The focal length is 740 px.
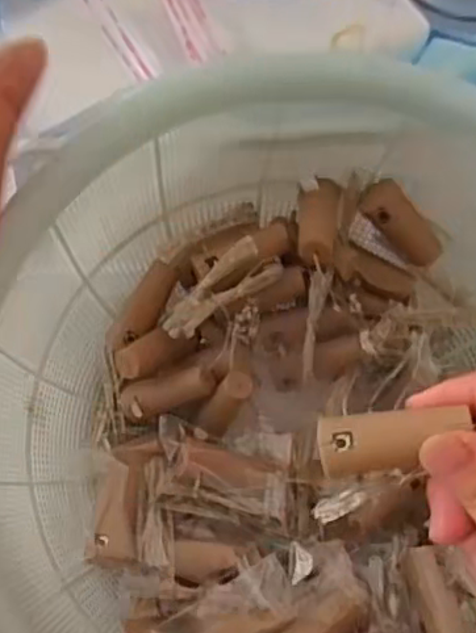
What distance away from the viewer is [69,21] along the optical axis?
0.397 metres

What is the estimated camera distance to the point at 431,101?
0.383 metres

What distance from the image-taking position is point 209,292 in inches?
14.82

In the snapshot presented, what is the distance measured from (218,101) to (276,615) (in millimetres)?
235

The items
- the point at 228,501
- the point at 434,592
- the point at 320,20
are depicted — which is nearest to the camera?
the point at 434,592

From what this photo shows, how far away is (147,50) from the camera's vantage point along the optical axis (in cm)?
39.6

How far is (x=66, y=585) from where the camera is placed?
34.0 centimetres

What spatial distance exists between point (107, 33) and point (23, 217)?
12.7 cm

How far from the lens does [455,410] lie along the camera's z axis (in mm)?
253

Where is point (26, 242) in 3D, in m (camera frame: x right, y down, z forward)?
(-0.090, -0.030, 0.321)

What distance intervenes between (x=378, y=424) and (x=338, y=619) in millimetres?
115

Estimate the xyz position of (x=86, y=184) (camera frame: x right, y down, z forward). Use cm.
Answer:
(-6.7, -5.5, 33.6)

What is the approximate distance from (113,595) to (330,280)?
196 millimetres

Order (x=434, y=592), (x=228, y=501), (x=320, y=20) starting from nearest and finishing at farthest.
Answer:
(x=434, y=592)
(x=228, y=501)
(x=320, y=20)

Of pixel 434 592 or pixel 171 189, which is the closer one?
pixel 434 592

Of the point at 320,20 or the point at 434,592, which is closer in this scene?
the point at 434,592

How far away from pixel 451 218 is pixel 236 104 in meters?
0.135

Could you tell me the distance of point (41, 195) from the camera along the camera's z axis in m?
0.319

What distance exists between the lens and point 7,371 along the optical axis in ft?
1.109

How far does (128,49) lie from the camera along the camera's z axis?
0.395 metres

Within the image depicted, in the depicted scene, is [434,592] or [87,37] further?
[87,37]

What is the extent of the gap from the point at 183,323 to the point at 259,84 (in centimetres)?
11.3

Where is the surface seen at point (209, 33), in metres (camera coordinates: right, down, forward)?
(-0.016, -0.135, 0.401)
